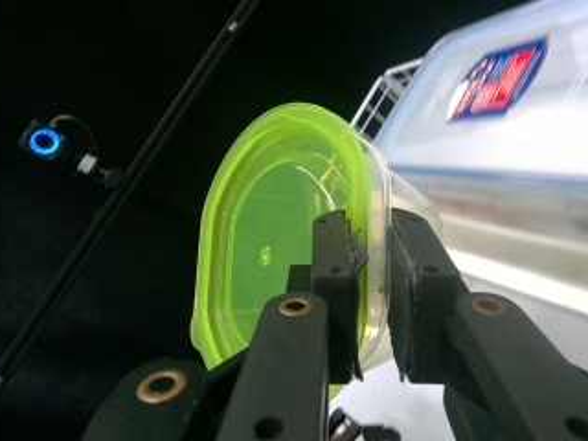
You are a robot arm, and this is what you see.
lens-to-surface at (105, 287) distance: 1145 mm.
lens-to-surface at (43, 30) distance: 999 mm.
lens-to-surface at (81, 171) distance: 1059 mm.
lens-to-surface at (35, 162) distance: 1033 mm.
lens-to-surface at (28, 344) distance: 1043 mm.
lens-to-surface at (441, 136) distance: 225 mm.
depth to the surface at (122, 223): 1155 mm.
